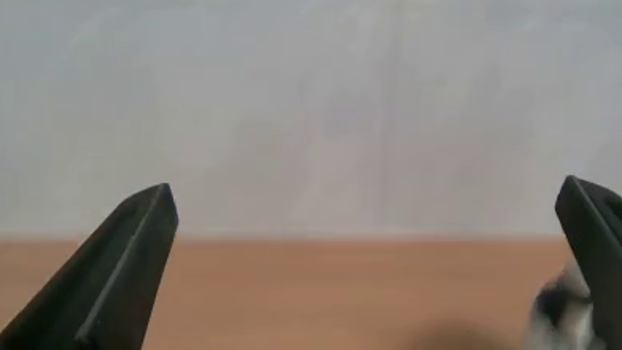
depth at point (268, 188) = 90.8 cm
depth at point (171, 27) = 78.8 cm
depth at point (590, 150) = 92.5 cm
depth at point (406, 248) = 89.5 cm
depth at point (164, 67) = 81.1 cm
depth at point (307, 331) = 68.2 cm
